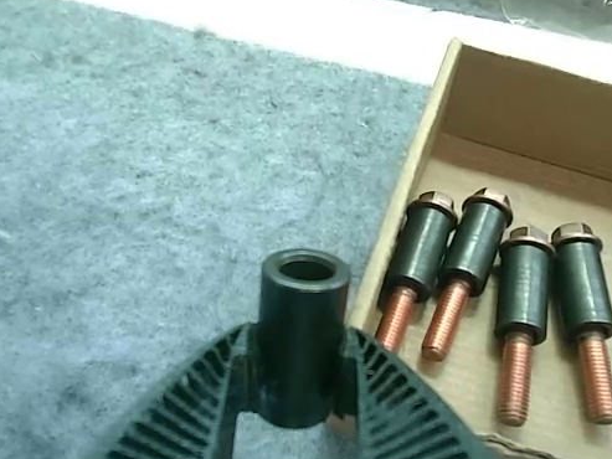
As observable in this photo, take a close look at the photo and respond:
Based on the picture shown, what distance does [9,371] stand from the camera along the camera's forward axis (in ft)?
0.622

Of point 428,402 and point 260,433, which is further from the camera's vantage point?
point 260,433

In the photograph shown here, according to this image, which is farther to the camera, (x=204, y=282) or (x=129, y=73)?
(x=129, y=73)

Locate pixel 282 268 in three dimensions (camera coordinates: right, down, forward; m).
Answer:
(-0.005, 0.009, 0.123)

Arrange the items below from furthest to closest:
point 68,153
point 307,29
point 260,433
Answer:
point 307,29 → point 68,153 → point 260,433

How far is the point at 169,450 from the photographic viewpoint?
0.088 meters

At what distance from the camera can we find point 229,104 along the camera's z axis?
0.888 ft

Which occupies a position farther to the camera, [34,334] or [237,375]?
[34,334]

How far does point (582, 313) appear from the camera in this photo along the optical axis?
7.71 inches

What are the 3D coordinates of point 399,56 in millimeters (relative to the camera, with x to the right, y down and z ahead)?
(50, -93, 300)

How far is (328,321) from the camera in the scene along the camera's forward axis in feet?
0.376

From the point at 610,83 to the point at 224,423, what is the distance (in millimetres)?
202

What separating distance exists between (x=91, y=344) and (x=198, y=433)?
0.118m

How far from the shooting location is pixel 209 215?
0.231 metres

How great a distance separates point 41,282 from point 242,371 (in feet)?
0.417

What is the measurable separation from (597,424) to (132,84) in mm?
244

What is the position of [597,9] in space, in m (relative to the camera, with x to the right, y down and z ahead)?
(0.177, -0.134, 0.337)

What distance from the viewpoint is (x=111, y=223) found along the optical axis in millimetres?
226

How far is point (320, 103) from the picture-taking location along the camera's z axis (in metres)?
0.275

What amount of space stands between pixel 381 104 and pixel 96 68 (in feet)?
0.462

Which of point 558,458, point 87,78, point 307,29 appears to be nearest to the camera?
point 558,458

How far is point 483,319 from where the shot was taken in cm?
20.9

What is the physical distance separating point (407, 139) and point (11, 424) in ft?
0.637
